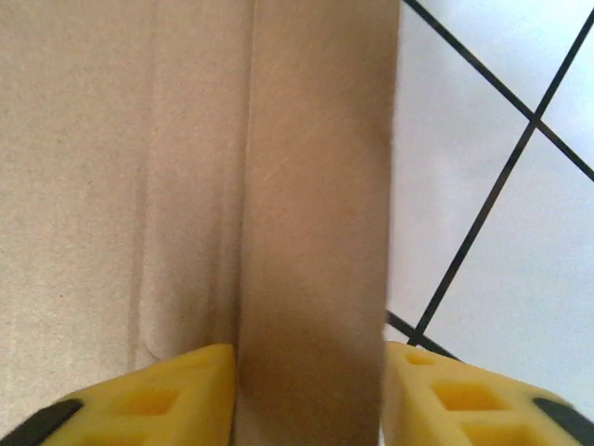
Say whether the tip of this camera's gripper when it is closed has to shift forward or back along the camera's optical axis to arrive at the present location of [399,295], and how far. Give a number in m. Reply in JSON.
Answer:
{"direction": "forward", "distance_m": 0.036}

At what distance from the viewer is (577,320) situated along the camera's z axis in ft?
0.498

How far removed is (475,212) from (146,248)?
11.7 cm

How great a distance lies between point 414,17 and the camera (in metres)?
0.133

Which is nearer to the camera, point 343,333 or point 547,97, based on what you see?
point 343,333

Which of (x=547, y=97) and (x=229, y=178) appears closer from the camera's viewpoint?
(x=229, y=178)

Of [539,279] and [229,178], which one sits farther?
[539,279]

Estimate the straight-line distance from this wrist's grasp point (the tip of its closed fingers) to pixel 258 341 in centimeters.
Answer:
1.3

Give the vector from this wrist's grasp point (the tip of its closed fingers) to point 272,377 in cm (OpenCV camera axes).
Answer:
(-0.8, 0.3, -0.1)

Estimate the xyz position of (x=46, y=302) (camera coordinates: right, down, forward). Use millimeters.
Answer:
(-68, 21, 99)

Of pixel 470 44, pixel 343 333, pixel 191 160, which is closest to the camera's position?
pixel 343 333

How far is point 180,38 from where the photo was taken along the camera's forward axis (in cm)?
11.0

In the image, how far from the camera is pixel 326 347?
0.294 feet

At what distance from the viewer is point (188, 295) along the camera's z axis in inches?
4.26

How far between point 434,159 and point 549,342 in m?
0.089

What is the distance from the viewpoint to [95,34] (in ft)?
0.341

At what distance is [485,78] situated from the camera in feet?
0.464

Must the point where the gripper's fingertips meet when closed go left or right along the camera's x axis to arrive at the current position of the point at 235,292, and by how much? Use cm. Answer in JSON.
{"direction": "left", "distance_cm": 2.1}

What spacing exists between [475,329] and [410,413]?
0.084 m

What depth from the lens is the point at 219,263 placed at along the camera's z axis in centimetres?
11.1

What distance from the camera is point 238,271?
4.39 inches

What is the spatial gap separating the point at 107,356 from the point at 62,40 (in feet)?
0.293

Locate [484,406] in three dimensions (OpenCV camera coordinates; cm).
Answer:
(3.6, 3.4, 6.9)

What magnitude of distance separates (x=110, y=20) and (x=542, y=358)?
194mm

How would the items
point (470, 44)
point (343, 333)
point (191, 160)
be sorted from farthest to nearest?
1. point (470, 44)
2. point (191, 160)
3. point (343, 333)

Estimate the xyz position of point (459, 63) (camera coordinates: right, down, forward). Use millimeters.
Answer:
(62, -62, 138)

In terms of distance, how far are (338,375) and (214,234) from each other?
5.4 cm
